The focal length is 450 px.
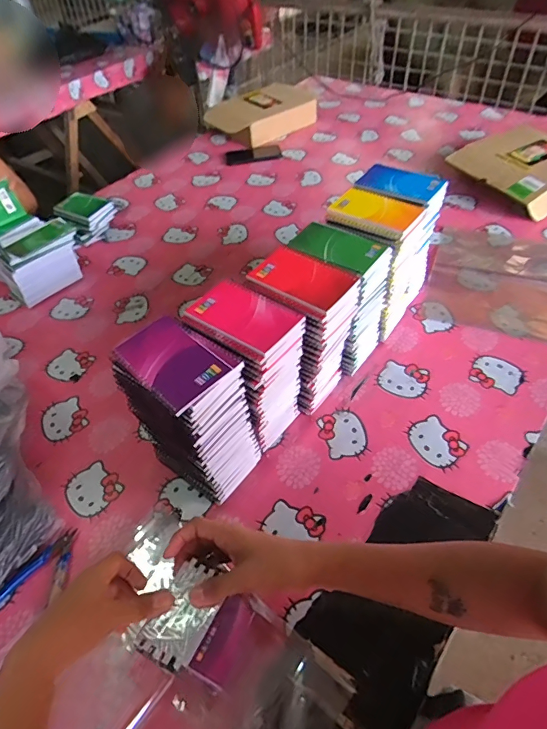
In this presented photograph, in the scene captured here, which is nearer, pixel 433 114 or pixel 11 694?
pixel 11 694

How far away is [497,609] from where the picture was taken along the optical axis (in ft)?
1.317

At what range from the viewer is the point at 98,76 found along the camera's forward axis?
7.107 feet

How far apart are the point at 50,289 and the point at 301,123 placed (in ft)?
3.239

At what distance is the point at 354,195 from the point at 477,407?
0.409 m

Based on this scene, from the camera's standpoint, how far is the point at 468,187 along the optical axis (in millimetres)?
1222

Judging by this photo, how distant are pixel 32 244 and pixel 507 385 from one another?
40.83 inches

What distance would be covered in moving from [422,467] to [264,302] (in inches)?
13.58

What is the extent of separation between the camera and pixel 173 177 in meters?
1.309

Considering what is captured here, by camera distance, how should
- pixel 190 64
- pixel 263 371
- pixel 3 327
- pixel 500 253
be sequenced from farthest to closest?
pixel 190 64 → pixel 500 253 → pixel 3 327 → pixel 263 371

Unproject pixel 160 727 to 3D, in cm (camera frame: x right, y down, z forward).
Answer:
(-12.1, 39.2, 48.0)

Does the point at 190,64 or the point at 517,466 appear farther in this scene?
the point at 190,64

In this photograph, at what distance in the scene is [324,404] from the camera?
29.63 inches

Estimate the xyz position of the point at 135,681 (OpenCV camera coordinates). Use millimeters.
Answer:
(-157, 360, 506)

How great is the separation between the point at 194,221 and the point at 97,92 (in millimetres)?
1553

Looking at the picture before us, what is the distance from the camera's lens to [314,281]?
1.987 feet

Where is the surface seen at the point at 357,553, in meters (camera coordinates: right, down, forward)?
(0.083, 0.186, 0.437)

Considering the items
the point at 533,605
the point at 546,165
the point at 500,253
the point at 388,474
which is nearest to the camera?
the point at 533,605

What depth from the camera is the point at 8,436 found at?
2.068 ft

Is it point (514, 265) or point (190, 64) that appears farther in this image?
point (190, 64)

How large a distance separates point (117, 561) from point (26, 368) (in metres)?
0.532

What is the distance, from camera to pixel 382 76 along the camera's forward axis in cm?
173.3

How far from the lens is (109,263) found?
41.73 inches
